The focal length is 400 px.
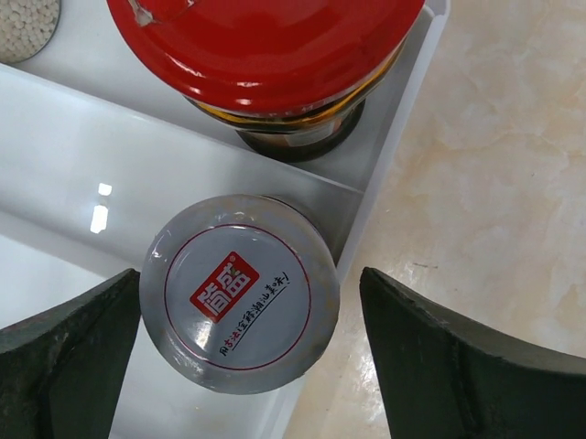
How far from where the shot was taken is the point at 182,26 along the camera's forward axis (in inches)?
2.84

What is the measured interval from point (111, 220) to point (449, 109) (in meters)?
0.191

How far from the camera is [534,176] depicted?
0.681 feet

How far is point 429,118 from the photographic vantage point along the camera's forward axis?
208mm

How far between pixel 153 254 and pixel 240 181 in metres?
0.101

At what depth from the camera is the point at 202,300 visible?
117 mm

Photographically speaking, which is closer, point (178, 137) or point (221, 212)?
point (221, 212)

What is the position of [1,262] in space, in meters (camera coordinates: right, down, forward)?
(-0.175, 0.026, 0.223)

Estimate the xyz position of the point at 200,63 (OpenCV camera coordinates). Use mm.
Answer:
(-17, -29, 73)

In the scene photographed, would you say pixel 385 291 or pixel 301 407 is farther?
pixel 301 407

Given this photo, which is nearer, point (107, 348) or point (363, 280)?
point (107, 348)

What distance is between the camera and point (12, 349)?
70mm

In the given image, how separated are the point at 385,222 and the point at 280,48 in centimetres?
15.3

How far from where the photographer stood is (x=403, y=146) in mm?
210

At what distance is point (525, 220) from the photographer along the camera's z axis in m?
0.209

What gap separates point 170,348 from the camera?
11.9 cm

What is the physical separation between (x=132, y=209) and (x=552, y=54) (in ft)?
0.757
